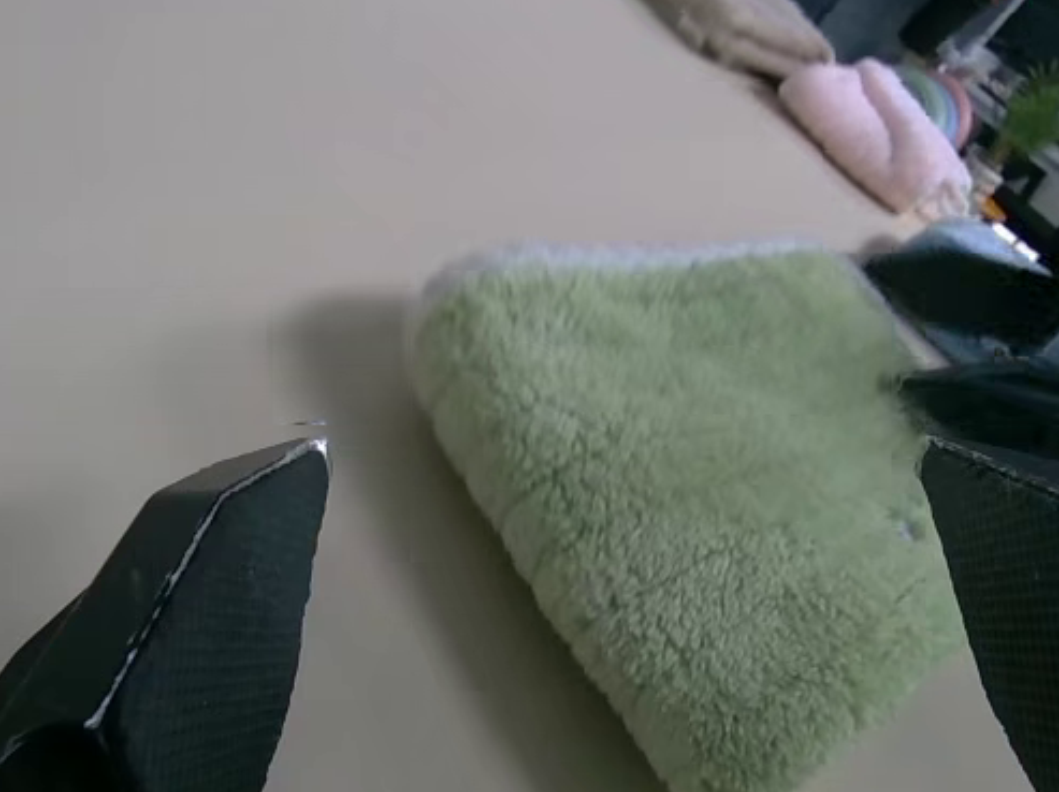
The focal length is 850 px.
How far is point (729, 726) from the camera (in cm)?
13.4
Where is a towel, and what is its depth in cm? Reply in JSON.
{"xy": [856, 112], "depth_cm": 58.7}
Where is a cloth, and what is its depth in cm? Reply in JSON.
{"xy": [684, 443], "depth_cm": 17.3}
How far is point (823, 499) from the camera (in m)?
0.186
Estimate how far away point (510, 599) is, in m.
0.151
